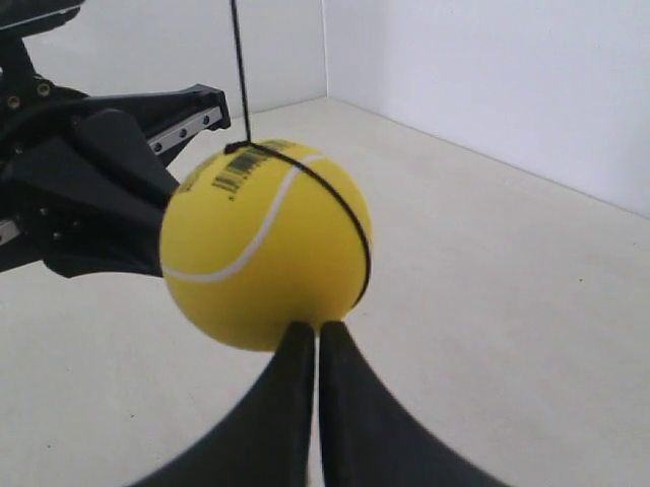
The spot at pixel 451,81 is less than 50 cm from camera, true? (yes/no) No
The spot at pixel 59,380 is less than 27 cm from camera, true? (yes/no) No
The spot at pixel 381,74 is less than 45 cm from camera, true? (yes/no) No
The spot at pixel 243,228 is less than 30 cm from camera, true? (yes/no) Yes
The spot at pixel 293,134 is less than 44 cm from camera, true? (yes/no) No
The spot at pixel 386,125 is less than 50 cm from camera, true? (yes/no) No
